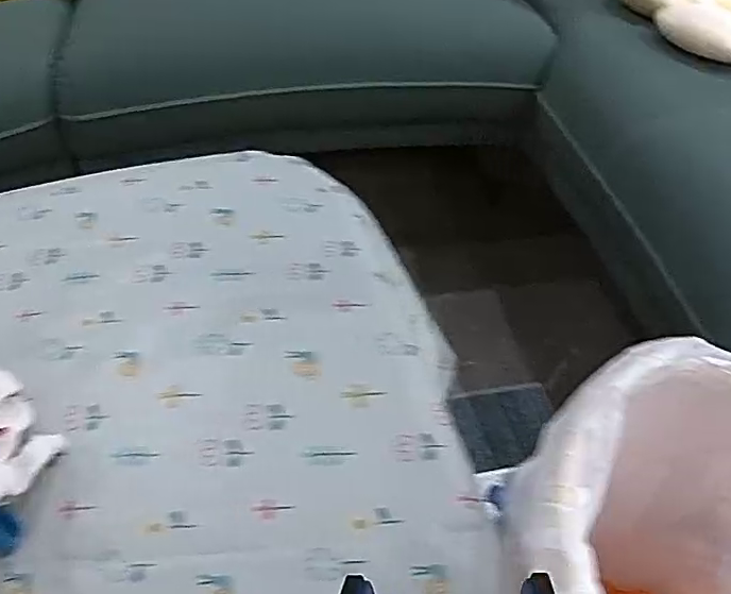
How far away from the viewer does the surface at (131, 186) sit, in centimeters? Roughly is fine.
46

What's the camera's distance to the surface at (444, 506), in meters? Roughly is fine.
0.31

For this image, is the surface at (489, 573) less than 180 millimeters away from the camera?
No.

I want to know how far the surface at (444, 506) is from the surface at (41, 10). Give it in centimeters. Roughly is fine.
90

